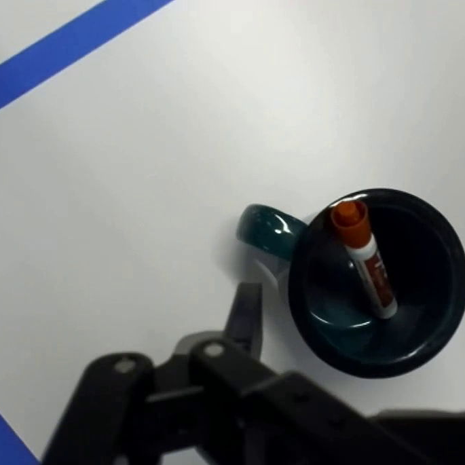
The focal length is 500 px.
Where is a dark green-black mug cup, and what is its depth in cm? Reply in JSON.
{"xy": [373, 347], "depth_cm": 30.2}
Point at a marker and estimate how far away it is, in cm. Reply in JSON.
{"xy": [351, 225], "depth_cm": 24.5}
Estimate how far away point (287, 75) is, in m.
0.347
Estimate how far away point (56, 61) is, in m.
0.325
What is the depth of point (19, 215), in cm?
32.3
